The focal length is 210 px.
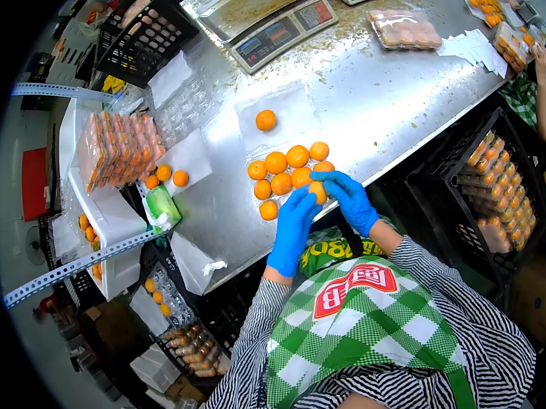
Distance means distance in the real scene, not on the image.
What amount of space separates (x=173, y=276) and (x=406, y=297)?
2.236 feet

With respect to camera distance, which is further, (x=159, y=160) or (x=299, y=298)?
(x=159, y=160)

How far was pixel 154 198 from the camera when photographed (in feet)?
1.990

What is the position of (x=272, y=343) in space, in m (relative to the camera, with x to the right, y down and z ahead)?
(-0.007, 0.163, 0.207)

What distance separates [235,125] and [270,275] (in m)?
0.419

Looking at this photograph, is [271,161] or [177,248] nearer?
[271,161]

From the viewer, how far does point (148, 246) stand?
2.157ft

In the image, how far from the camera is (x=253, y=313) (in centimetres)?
35.5

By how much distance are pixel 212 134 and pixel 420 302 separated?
2.092ft

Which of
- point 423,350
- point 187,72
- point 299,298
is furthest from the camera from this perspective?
point 187,72

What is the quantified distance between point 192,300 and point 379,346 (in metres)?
0.672

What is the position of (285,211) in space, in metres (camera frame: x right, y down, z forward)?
(0.023, 0.013, 0.394)

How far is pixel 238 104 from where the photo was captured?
1.847 ft

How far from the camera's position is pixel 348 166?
49.0 cm

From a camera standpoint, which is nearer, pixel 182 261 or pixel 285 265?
pixel 285 265

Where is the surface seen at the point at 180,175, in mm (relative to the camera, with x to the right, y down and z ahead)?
(-293, -87, 603)

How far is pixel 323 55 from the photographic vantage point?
1.557 ft

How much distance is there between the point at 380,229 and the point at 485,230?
490mm

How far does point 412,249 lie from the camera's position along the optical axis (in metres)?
0.303

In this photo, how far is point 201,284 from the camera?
2.167 feet

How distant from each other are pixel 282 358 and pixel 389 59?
0.708m

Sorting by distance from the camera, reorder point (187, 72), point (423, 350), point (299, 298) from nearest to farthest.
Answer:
point (423, 350) < point (299, 298) < point (187, 72)

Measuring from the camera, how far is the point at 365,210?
329 millimetres
